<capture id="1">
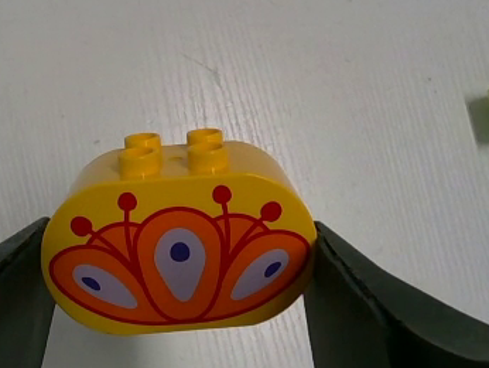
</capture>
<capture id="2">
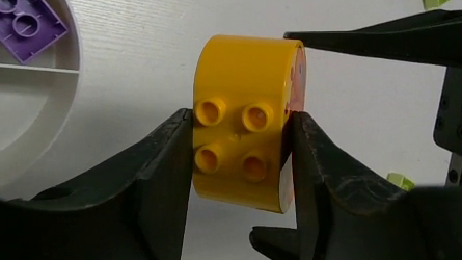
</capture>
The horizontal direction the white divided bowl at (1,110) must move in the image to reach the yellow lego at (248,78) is right.
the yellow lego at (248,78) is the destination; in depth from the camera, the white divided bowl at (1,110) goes closer
